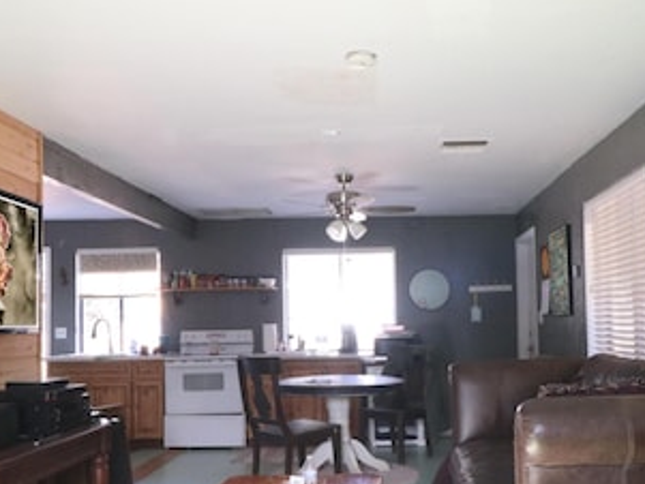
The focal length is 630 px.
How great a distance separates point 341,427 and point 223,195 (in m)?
2.55

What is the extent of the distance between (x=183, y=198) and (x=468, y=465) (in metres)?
4.21

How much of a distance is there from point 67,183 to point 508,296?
4.59m

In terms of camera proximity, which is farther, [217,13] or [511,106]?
[511,106]

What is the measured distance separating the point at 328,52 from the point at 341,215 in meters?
2.36

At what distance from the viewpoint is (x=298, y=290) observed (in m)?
7.33

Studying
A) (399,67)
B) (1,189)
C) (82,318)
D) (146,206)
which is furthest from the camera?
(82,318)

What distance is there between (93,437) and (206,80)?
1952 millimetres

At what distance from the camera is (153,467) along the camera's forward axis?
5.51 meters

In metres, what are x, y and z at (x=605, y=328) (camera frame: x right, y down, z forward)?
(1.97, 0.60, 4.12)

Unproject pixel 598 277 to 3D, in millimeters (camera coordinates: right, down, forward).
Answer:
(1977, 247, 4265)

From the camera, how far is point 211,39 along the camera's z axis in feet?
9.43

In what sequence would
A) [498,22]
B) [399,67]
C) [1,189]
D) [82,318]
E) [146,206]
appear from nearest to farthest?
[498,22]
[399,67]
[1,189]
[146,206]
[82,318]

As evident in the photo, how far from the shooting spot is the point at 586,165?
176 inches

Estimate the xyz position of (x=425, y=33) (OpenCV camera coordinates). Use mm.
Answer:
(446, -860, 2715)

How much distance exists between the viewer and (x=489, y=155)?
4589 millimetres

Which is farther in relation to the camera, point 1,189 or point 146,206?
point 146,206

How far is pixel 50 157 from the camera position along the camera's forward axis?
176 inches

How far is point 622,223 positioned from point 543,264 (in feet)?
6.27

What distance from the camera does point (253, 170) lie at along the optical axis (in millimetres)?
5147

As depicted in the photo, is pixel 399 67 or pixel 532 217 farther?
pixel 532 217

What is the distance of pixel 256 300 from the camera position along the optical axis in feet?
24.0

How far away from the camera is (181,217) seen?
705 cm
